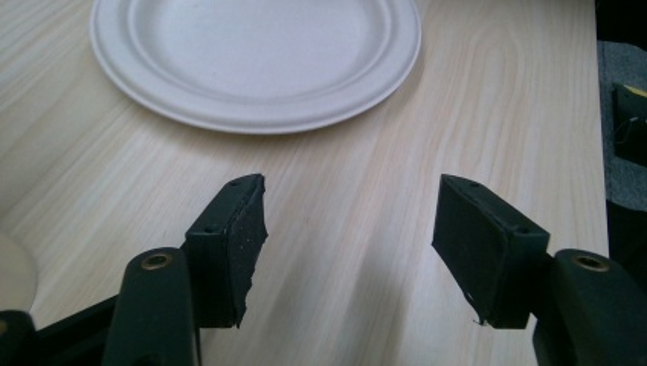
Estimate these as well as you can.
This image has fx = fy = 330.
the plate at (255, 58) distance from viewpoint (cm) = 17.6
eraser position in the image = No eraser visible
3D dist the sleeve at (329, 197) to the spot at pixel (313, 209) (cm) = Not in frame
direct distance the spot at pixel (5, 157)–the spot at pixel (80, 16) (cm) = 9.4
farther one between the spot at pixel (431, 58) and the spot at pixel (153, 69) = spot at pixel (431, 58)
